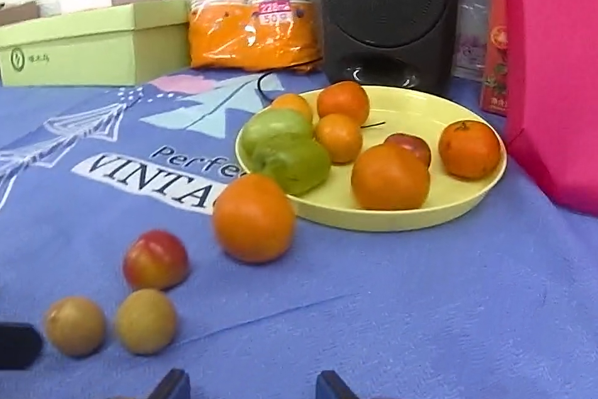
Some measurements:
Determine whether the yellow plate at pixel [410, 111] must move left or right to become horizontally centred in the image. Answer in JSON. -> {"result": "left"}
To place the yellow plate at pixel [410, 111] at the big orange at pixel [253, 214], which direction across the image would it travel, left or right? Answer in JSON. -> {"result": "left"}
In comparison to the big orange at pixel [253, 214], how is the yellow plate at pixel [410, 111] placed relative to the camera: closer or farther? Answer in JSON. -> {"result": "farther"}
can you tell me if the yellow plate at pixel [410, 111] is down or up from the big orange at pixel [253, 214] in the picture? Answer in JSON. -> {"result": "up"}
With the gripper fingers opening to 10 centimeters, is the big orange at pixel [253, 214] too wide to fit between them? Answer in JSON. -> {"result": false}
